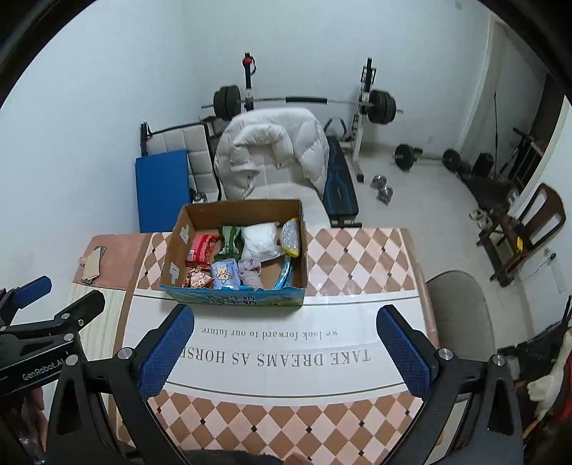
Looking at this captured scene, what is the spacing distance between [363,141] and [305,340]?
2.279 metres

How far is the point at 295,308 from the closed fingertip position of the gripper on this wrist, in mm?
411

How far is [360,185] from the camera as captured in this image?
5.985 ft

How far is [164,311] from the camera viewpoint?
20.07 inches

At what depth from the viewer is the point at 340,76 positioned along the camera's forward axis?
155.2 cm

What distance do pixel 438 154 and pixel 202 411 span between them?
3.151 meters

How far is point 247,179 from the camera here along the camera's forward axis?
3.684 ft

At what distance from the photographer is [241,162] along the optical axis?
1.039 m

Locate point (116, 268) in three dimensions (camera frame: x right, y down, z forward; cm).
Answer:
(-56.0, 8.7, 58.1)

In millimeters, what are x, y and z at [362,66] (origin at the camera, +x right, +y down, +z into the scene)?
(716, -1610, 1446)

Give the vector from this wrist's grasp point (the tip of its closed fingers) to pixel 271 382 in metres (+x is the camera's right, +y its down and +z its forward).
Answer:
(-0.028, 0.270, 0.289)

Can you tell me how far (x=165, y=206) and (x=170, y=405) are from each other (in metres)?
0.911

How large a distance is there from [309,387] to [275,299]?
0.217m

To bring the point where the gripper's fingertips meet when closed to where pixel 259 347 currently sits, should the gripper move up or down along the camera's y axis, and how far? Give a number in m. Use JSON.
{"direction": "down", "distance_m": 0.202}

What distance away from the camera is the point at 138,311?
505mm

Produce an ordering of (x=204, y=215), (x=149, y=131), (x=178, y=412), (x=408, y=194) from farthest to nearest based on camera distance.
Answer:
(x=408, y=194), (x=149, y=131), (x=204, y=215), (x=178, y=412)

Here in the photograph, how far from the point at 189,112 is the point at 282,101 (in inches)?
31.85

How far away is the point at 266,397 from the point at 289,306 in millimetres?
227

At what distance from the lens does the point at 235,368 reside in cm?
43.5

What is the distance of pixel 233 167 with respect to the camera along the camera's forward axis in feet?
3.451

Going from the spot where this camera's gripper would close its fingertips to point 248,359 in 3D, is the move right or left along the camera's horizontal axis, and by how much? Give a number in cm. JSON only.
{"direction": "left", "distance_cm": 8.1}

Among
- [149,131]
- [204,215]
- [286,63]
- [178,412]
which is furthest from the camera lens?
[286,63]

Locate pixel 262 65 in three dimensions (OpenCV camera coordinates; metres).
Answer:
(-0.190, -1.570, 1.484)

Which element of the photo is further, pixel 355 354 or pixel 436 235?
pixel 436 235

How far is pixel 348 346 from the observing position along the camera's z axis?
1.508ft

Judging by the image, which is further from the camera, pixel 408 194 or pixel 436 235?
pixel 408 194
